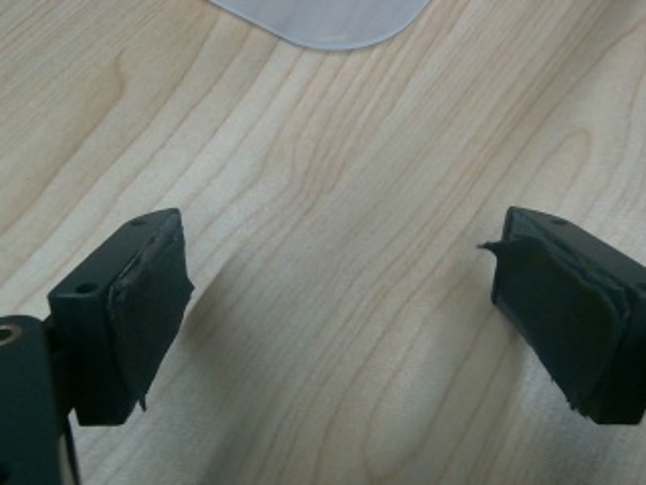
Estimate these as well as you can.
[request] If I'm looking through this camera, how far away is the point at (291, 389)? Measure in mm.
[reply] I'd estimate 97 millimetres.
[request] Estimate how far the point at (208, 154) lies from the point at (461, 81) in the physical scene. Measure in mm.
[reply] My estimate is 76 millimetres.
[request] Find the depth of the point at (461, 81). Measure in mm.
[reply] Looks like 128 millimetres.
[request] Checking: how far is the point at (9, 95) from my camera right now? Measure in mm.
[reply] Roughly 132 millimetres.
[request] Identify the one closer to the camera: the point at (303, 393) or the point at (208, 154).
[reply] The point at (303, 393) is in front.
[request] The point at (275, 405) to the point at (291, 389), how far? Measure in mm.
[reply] Approximately 5 millimetres.
